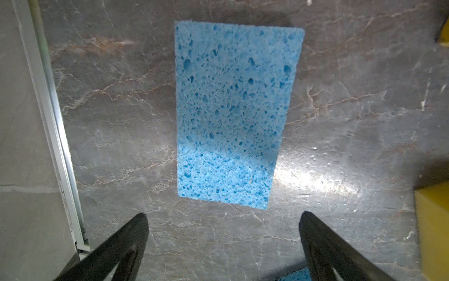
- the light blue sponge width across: 7.4 cm
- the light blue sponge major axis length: 11.9 cm
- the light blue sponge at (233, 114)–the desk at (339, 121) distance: 7.8 cm
